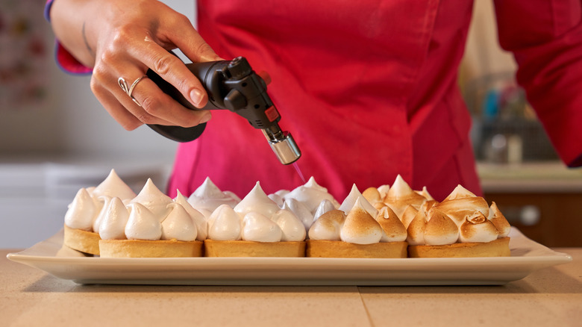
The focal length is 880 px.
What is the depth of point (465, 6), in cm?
90.9
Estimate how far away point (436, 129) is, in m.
0.94
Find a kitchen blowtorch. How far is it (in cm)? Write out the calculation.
Position in the image: (232, 98)
Opposite edges: (148, 70), (301, 152)
Size in pixels = √((301 − 148)² + (152 − 70)²) = 174 px
True size ≈ 13.1 cm
Distance = focal length × true size ÷ size in pixels = 880 × 13.1 ÷ 174 = 66.3 cm
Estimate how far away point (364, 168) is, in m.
0.90
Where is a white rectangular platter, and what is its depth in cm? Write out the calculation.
Position in the image: (289, 269)
Opposite edges: (11, 260), (571, 260)
Size in pixels = 571 − 11 = 560 px
True size ≈ 41.1 cm
Distance = focal length × true size ÷ size in pixels = 880 × 41.1 ÷ 560 = 64.6 cm
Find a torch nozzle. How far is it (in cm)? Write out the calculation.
Position in the image: (282, 144)
Opposite edges: (268, 127), (295, 161)
Size in pixels = √((295 − 268)² + (161 − 127)²) = 43 px
True size ≈ 3.4 cm
Distance = focal length × true size ÷ size in pixels = 880 × 3.4 ÷ 43 = 69.6 cm
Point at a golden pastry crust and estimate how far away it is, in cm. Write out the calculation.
Position in the image: (253, 248)
Opposite edges: (204, 248), (304, 249)
Size in pixels = √((304 − 204)² + (249 − 248)²) = 100 px
True size ≈ 7.7 cm
Distance = focal length × true size ÷ size in pixels = 880 × 7.7 ÷ 100 = 67.8 cm
